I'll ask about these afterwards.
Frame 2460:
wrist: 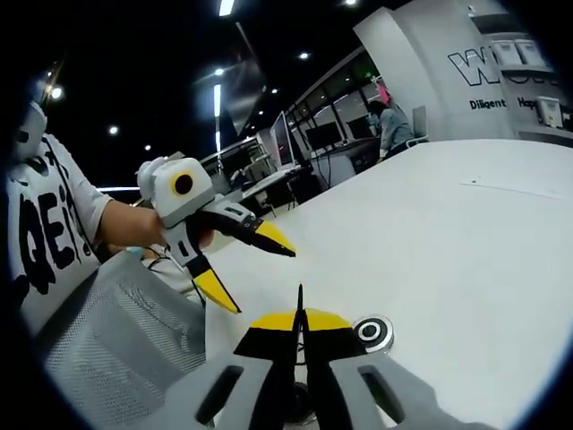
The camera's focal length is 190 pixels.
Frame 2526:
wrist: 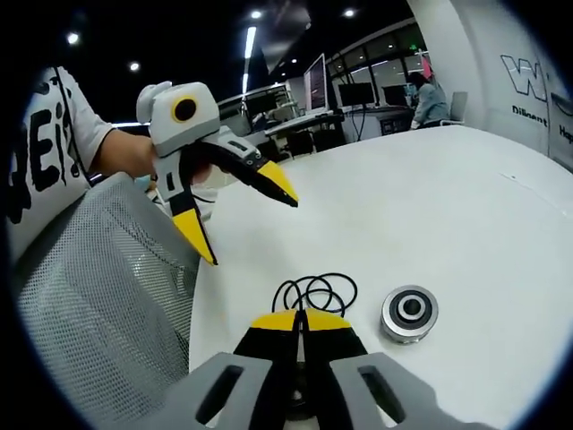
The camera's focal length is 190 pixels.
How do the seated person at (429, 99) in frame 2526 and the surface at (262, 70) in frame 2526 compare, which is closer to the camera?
seated person at (429, 99) in frame 2526

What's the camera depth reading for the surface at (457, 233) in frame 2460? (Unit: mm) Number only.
197

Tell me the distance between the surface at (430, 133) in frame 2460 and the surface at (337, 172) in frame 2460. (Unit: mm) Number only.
1252

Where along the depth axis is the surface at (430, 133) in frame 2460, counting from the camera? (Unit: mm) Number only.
1550

